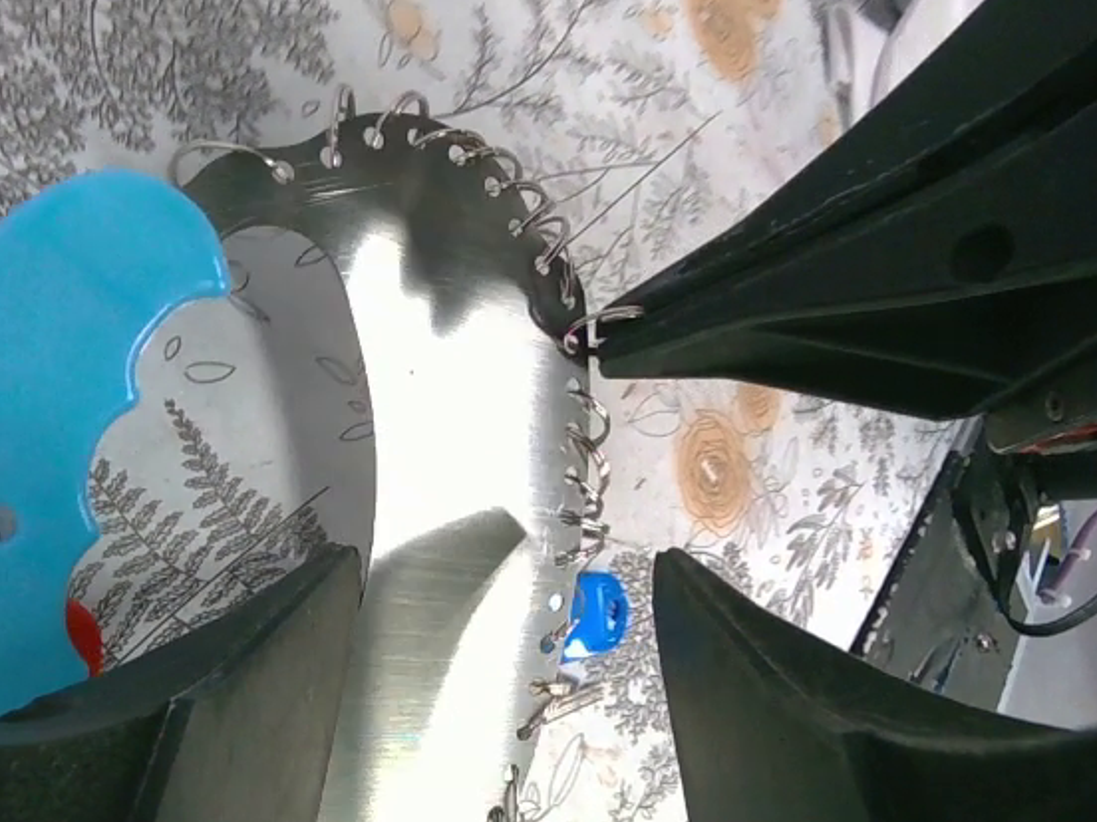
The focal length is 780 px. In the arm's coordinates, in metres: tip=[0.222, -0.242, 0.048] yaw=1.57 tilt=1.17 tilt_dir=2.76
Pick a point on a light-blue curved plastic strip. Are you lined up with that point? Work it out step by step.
Light-blue curved plastic strip: at (68, 286)
Where the gripper would land, going straight down: (442, 562)
Error right in the picture ≈ -0.075 m
Error up in the picture ≈ 0.040 m
Picture right, in the arm's axes = (cos(yaw), sin(yaw)) = (cos(1.57), sin(1.57)) = (0.001, 1.000)
Picture up, in the arm's axes = (-sin(yaw), cos(yaw)) = (-1.000, 0.001)
Move = error right × picture right + error up × picture up = -0.075 × (0.001, 1.000) + 0.040 × (-1.000, 0.001) = (-0.040, -0.075) m
Goal = tip + move = (0.222, -0.242) + (-0.040, -0.075) = (0.182, -0.317) m
Distance to move = √((-0.040)² + (-0.075)²) = 0.085 m
Lined up (within 0.02 m)? 0.085 ≥ 0.02, so no
